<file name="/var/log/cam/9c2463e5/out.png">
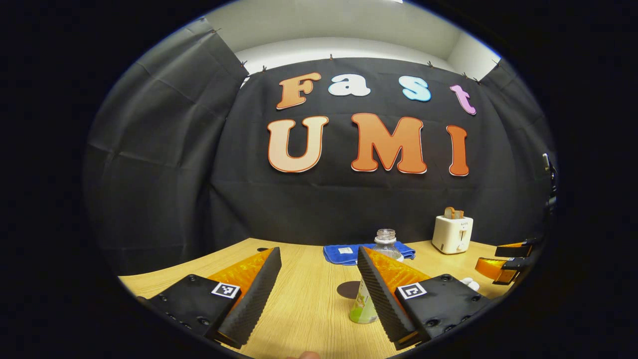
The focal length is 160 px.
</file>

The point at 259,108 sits 30.4 inches from the camera.
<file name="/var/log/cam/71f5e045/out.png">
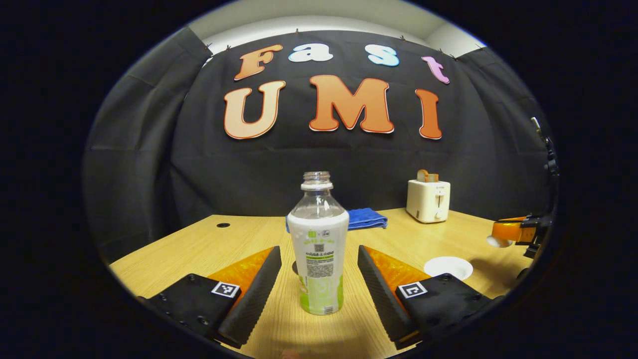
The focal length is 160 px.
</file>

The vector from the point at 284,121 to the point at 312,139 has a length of 5.5 inches.
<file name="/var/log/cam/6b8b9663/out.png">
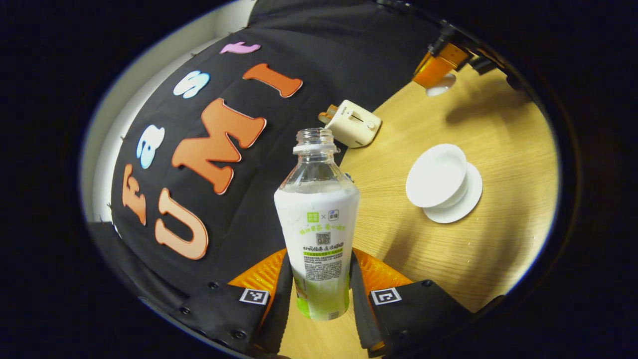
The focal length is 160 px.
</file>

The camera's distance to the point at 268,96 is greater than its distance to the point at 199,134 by 3.9 inches.
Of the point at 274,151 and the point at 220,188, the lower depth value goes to the point at 220,188.
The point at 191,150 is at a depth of 18.7 inches.
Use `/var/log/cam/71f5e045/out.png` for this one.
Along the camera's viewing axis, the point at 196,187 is 23.6 inches out.
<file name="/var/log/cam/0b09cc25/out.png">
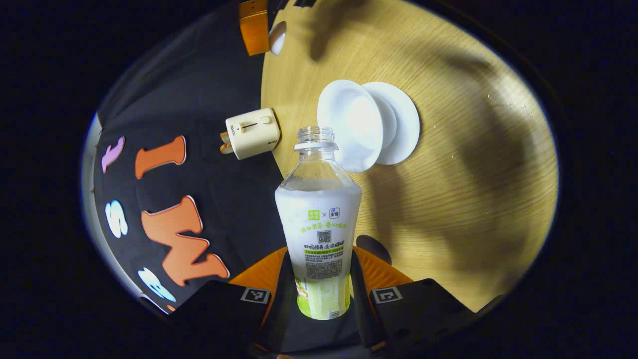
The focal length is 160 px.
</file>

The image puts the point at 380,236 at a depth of 9.4 inches.
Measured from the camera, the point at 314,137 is 3.8 inches away.
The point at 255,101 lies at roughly 24.7 inches from the camera.
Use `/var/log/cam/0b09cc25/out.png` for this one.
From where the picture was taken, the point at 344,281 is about 4.1 inches away.
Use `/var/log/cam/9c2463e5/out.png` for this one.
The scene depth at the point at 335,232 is 26.3 inches.
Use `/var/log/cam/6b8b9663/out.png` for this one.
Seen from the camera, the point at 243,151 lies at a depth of 21.7 inches.
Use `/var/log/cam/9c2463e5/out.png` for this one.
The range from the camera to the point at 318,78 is 29.9 inches.
